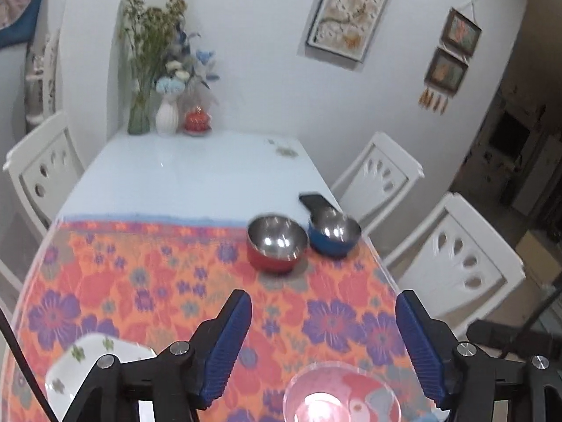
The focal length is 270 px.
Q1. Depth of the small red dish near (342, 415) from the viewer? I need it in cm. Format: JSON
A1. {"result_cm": 31.9}

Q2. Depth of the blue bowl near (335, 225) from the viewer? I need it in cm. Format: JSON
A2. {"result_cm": 63.3}

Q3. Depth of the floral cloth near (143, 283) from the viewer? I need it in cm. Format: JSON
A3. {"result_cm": 38.5}

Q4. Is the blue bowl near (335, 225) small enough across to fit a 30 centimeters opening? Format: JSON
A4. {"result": true}

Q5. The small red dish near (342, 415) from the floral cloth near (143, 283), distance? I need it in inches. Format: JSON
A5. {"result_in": 15.0}

